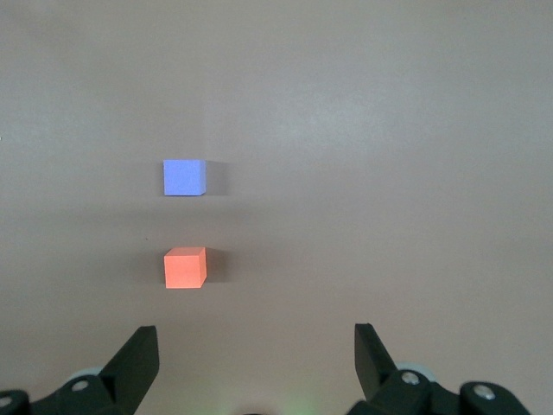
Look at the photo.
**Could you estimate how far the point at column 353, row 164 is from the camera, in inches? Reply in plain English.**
The point at column 353, row 164 appears at a camera distance of 24.9 in.

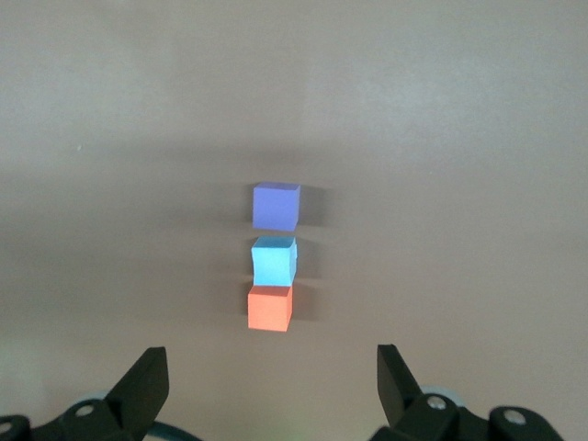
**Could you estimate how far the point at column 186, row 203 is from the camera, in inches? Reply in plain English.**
The point at column 186, row 203 appears at a camera distance of 23.6 in.

